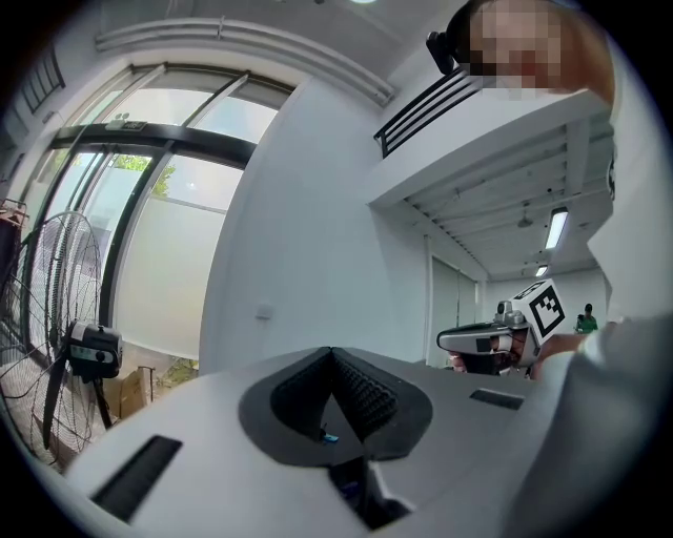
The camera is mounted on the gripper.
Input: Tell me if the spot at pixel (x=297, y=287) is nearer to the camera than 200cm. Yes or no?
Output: yes
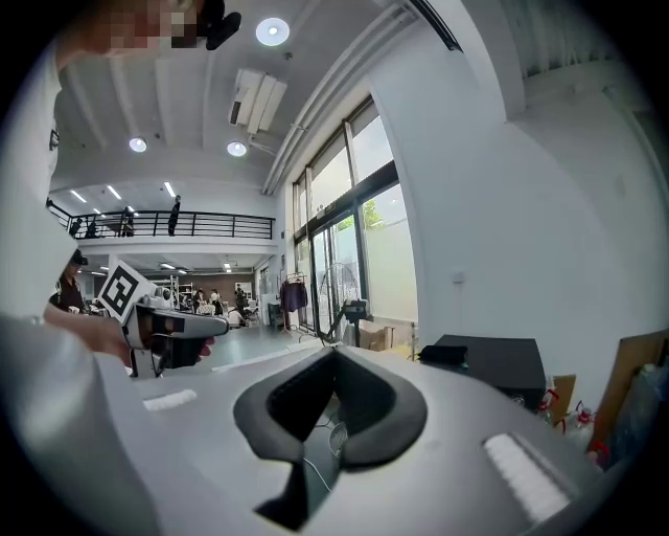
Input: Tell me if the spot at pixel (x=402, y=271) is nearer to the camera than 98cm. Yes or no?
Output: no
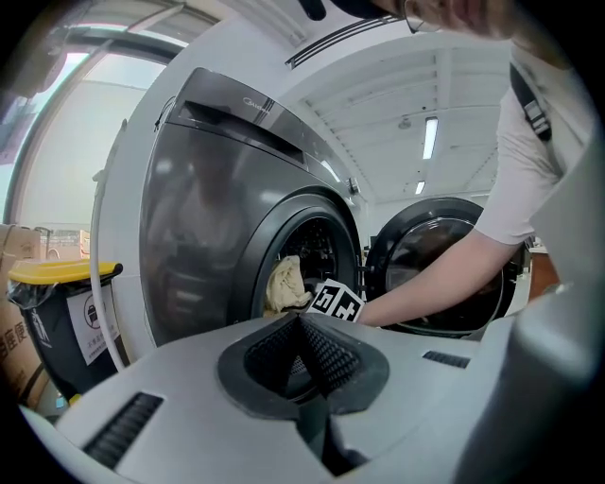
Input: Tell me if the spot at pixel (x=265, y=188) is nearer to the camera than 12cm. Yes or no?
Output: no
